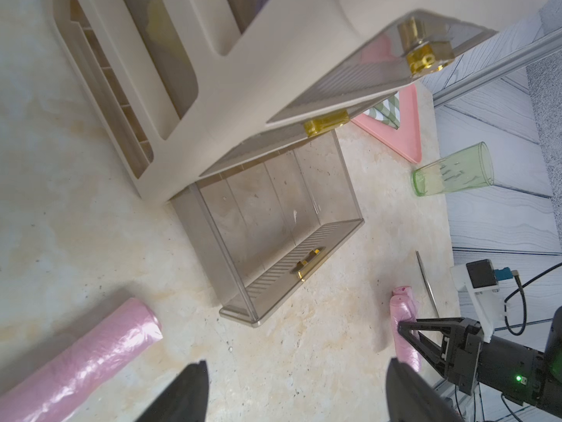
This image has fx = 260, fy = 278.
What's the spacing between the jaw tips and the pulled-out bottom drawer at (284, 270)? Round it.
18 cm
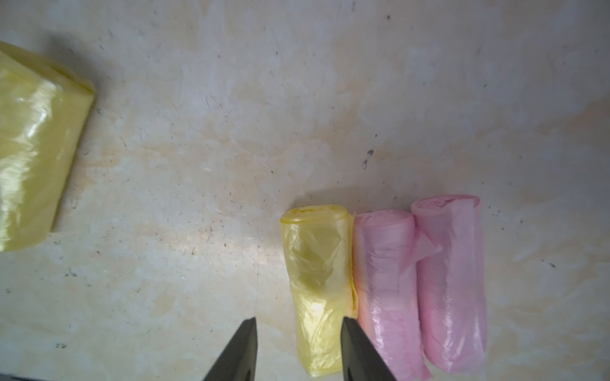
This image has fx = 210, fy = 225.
What's the spacing between the jaw tips and the yellow roll? Round it.
3 cm
